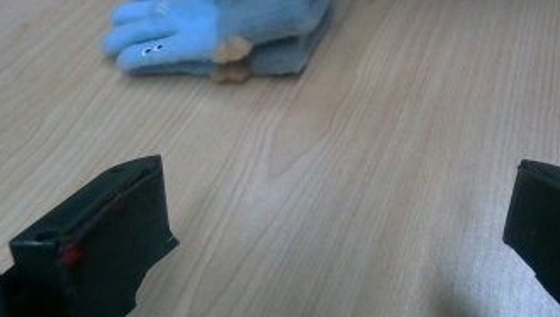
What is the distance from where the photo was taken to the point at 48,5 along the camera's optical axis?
0.907 ft

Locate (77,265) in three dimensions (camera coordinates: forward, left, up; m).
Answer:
(0.063, 0.034, -0.018)

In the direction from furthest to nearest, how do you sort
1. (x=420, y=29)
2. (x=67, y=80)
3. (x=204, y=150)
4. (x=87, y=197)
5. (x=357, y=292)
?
(x=67, y=80), (x=420, y=29), (x=204, y=150), (x=357, y=292), (x=87, y=197)

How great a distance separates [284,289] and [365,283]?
2.7cm

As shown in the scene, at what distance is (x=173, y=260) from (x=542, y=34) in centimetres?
19.6

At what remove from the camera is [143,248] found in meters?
0.082

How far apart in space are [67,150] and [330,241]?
0.133m

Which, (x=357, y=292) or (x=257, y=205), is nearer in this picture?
(x=357, y=292)

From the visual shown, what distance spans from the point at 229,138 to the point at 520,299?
0.404 ft

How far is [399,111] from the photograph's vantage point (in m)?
0.158

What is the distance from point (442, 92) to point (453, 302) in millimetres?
92

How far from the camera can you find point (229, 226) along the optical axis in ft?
0.454

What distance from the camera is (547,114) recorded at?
0.143 m

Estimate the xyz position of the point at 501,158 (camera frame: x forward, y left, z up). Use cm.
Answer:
(13.5, -8.4, 0.0)

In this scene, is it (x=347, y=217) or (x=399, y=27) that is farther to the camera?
(x=399, y=27)

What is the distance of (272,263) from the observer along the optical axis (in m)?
0.127

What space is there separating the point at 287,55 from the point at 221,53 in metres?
0.031

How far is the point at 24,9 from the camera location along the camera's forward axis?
0.280m

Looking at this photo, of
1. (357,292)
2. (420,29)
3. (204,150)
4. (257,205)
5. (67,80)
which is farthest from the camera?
(67,80)

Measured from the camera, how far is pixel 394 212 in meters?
0.130

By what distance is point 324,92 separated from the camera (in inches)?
6.80

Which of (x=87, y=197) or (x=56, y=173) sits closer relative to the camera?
(x=87, y=197)

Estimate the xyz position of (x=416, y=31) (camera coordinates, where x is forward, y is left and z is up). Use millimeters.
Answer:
(189, -72, 66)
